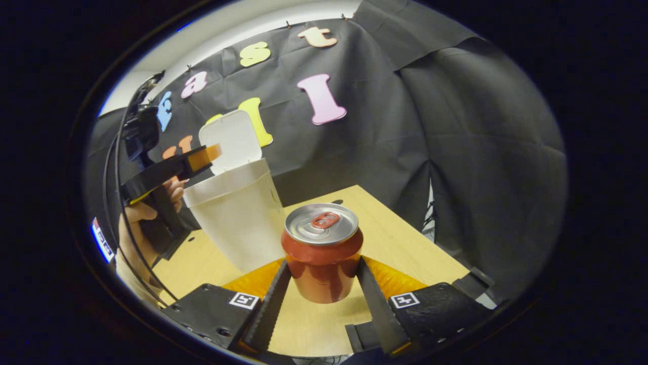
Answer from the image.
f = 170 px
Which sits in front relative to the camera, pixel (x=448, y=228) or the wooden table at pixel (x=399, y=238)?
wooden table at pixel (x=399, y=238)
Which sits in front relative to the camera, pixel (x=283, y=149) or the red can at pixel (x=322, y=253)?
red can at pixel (x=322, y=253)
Which sits in front relative to the camera, pixel (x=404, y=142) or pixel (x=279, y=212)?
pixel (x=279, y=212)
Which sits in front relative to the camera, pixel (x=275, y=126) or pixel (x=256, y=264)?
pixel (x=256, y=264)
Estimate the real-world distance between pixel (x=283, y=149) and pixel (x=256, y=264). Answer in millimetres. Digits only.
578
does pixel (x=434, y=277) sit further than 100 millimetres away from the lens
(Y/N)
Y
Distance between the wooden table at pixel (x=399, y=238) and pixel (x=279, y=212) please
Answer in millimetres. Digits only.
309
